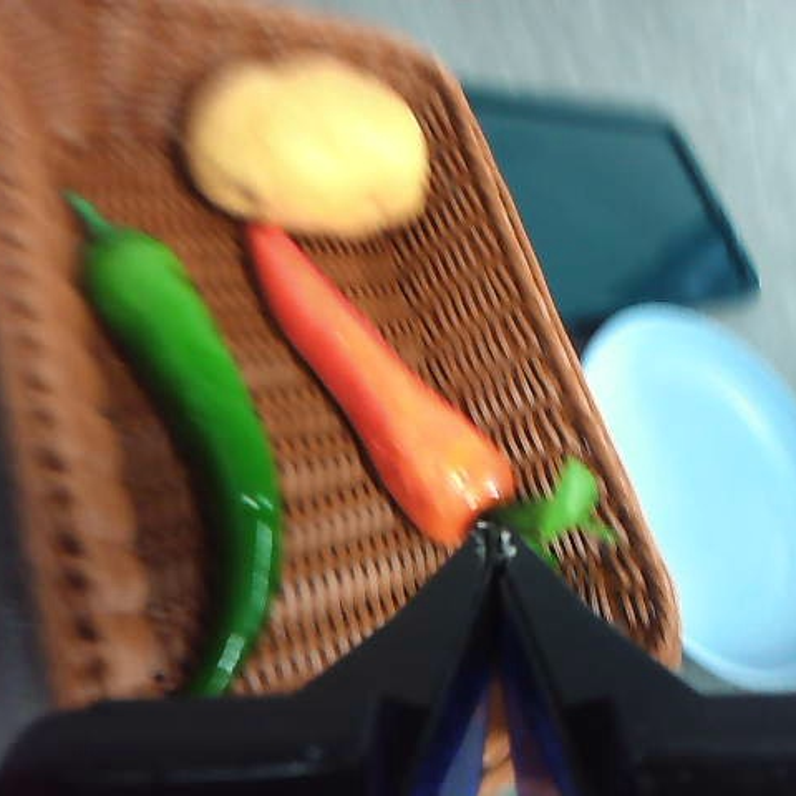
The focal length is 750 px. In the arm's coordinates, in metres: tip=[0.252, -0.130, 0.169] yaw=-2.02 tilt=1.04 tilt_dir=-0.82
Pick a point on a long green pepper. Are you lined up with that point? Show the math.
Long green pepper: at (148, 305)
Going straight down, the gripper lands at: (240, 729)
Error right in the image ≈ -0.061 m
Error up in the image ≈ 0.114 m
Image right, in the arm's axes = (cos(yaw), sin(yaw)) = (cos(-2.02), sin(-2.02)) = (-0.434, -0.901)
Image up, in the arm's axes = (-sin(yaw), cos(yaw)) = (0.901, -0.434)
Move = error right × image right + error up × image up = -0.061 × (-0.434, -0.901) + 0.114 × (0.901, -0.434) = (0.129, 0.005) m
Goal = tip + move = (0.252, -0.130) + (0.129, 0.005) = (0.381, -0.125) m
Distance to move = √(0.129² + 0.005²) = 0.129 m
Lined up (within 0.02 m)? 0.129 ≥ 0.02, so no
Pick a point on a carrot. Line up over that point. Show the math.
Carrot: at (436, 463)
Going straight down, the gripper lands at: (240, 729)
Error right in the image ≈ 0.042 m
Error up in the image ≈ 0.085 m
Image right, in the arm's axes = (cos(yaw), sin(yaw)) = (cos(-2.02), sin(-2.02)) = (-0.434, -0.901)
Image up, in the arm's axes = (-sin(yaw), cos(yaw)) = (0.901, -0.434)
Move = error right × image right + error up × image up = 0.042 × (-0.434, -0.901) + 0.085 × (0.901, -0.434) = (0.058, -0.075) m
Goal = tip + move = (0.252, -0.130) + (0.058, -0.075) = (0.310, -0.205) m
Distance to move = √(0.058² + (-0.075)²) = 0.095 m
Lined up before the move (within 0.02 m)? 0.095 ≥ 0.02, so no
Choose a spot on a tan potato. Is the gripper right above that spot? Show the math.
Tan potato: at (304, 145)
Going straight down, the gripper lands at: (240, 729)
Error right in the image ≈ -0.029 m, after correcting for the viewing angle (in raw pixels, the point is right of the landing spot)
Error up in the image ≈ 0.184 m
Image right, in the arm's axes = (cos(yaw), sin(yaw)) = (cos(-2.02), sin(-2.02)) = (-0.434, -0.901)
Image up, in the arm's axes = (-sin(yaw), cos(yaw)) = (0.901, -0.434)
Move = error right × image right + error up × image up = -0.029 × (-0.434, -0.901) + 0.184 × (0.901, -0.434) = (0.178, -0.054) m
Goal = tip + move = (0.252, -0.130) + (0.178, -0.054) = (0.430, -0.184) m
Distance to move = √(0.178² + (-0.054)²) = 0.186 m
Lined up (within 0.02 m)? 0.186 ≥ 0.02, so no
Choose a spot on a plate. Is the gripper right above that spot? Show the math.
Plate: at (727, 463)
Going straight down, the gripper lands at: (240, 729)
Error right in the image ≈ 0.253 m
Error up in the image ≈ 0.164 m
Image right, in the arm's axes = (cos(yaw), sin(yaw)) = (cos(-2.02), sin(-2.02)) = (-0.434, -0.901)
Image up, in the arm's axes = (-sin(yaw), cos(yaw)) = (0.901, -0.434)
Move = error right × image right + error up × image up = 0.253 × (-0.434, -0.901) + 0.164 × (0.901, -0.434) = (0.038, -0.299) m
Goal = tip + move = (0.252, -0.130) + (0.038, -0.299) = (0.290, -0.429) m
Distance to move = √(0.038² + (-0.299)²) = 0.301 m
Lined up (within 0.02 m)? 0.301 ≥ 0.02, so no
